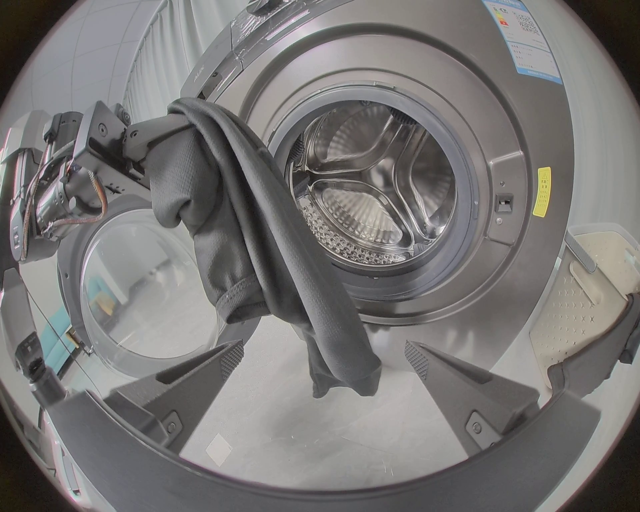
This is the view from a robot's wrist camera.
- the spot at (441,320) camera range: 9.9 inches
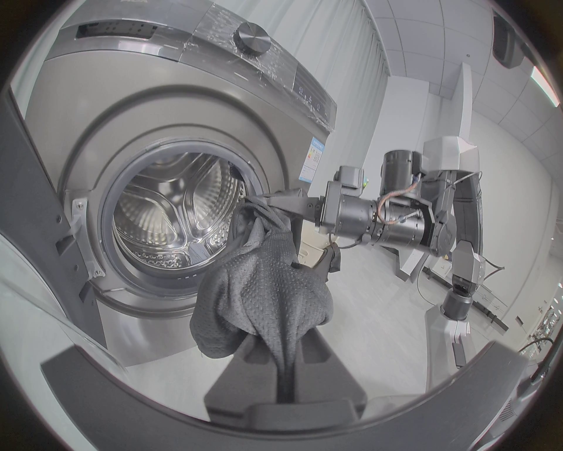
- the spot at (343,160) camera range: 65.7 inches
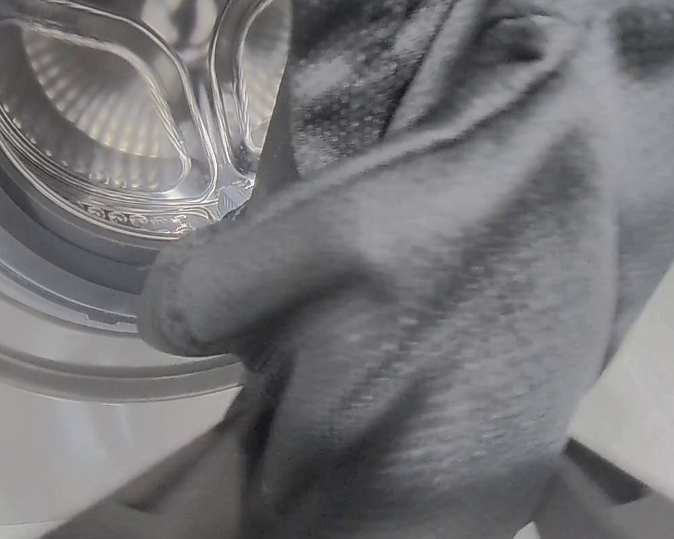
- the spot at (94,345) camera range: 7.7 inches
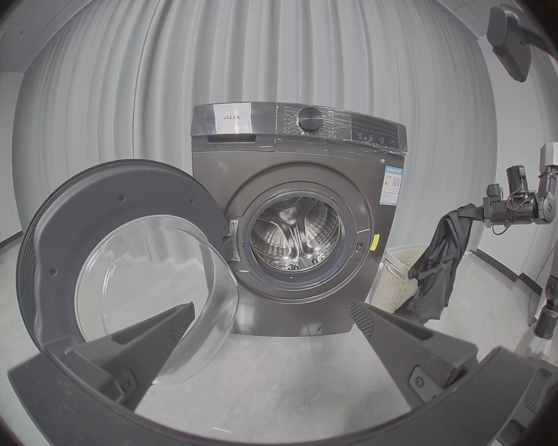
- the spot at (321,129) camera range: 14.5 inches
